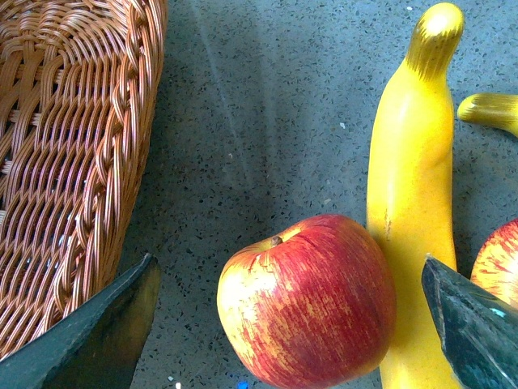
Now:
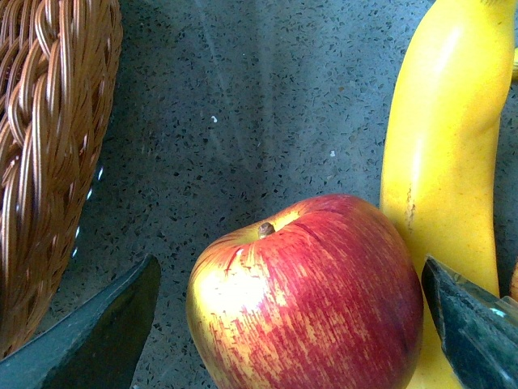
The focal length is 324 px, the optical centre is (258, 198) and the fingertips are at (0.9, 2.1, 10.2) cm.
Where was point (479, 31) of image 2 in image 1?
[424, 96]
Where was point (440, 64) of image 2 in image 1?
[399, 118]
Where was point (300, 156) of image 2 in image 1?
[301, 185]
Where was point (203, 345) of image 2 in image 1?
[233, 325]
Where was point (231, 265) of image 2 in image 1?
[252, 266]
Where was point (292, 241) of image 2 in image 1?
[295, 247]
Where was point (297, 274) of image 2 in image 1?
[299, 269]
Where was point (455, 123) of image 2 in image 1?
[415, 159]
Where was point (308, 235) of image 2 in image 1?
[307, 242]
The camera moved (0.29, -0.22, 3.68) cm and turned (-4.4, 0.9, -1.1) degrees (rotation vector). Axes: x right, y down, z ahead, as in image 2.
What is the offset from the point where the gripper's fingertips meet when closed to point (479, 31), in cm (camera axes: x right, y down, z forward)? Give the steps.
Match in image 1: (424, 96)
Lens distortion: small
Without the rotation = (424, 96) rotated by (4.4, -0.9, 1.1) degrees = (424, 72)
Shift in x = 424 - 479 = -55 px
Pixels from centre = 424 - 258 = 166 px
Depth = (focal length * move right - pixels from centre * move ahead) / shift = (324 * 0.29 - 166 * 3.68) / (-55) = (93.96 - 610.88) / (-55) = -516.92 / (-55) = 9.4 cm
Right of the camera = (x - centre x) * depth / focal length = (479 - 258) * 9.4 / 324 = 6.4 cm
Down from the camera = (y - centre y) * depth / focal length = (31 - 198) * 9.4 / 324 = -4.8 cm
Offset = (right, down, depth) - fingertips = (6.4, -4.8, 9.4) - (0.9, 2.1, 10.2) = (5.5, -6.9, -0.8) cm
If I closed now, would that point be between the fingertips? no
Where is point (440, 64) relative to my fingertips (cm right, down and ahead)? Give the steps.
Match in image 1: (399, 118)
Lens distortion: small
Without the rotation = (399, 118) rotated by (4.4, -0.9, 1.1) degrees = (398, 94)
Shift in x = 398 - 440 = -42 px
Pixels from centre = 398 - 258 = 140 px
Depth = (focal length * move right - pixels from centre * move ahead) / shift = (324 * 0.29 - 140 * 3.68) / (-42) = (93.96 - 515.2) / (-42) = -421.24 / (-42) = 10.0 cm
Right of the camera = (x - centre x) * depth / focal length = (440 - 258) * 10.0 / 324 = 5.6 cm
Down from the camera = (y - centre y) * depth / focal length = (64 - 198) * 10.0 / 324 = -4.1 cm
Offset = (right, down, depth) - fingertips = (5.6, -4.1, 10.0) - (0.9, 2.1, 10.2) = (4.7, -6.2, -0.2) cm
If I closed now, would that point be between the fingertips? no
